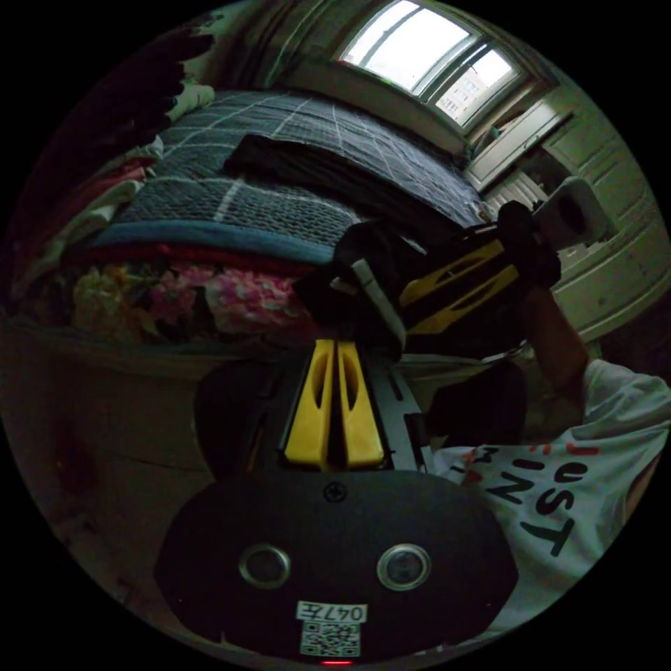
Quick one: the spot at (197, 279) or the spot at (243, 182), which is farther out from the camera?
spot at (243, 182)
Please report the distance between the lens and the spot at (476, 190). Use millimeters.
1534
What's the distance from my viewpoint to the spot at (431, 212) in millimeters?
598
Determine the distance from the spot at (286, 249) to the spot at (243, 182). Use millimeters.
194
how far away is the spot at (286, 249) from the camera in this shot
Use millimeters.
259
Of the spot at (281, 263) and the spot at (277, 193), which sits deeper in the scene?
spot at (277, 193)
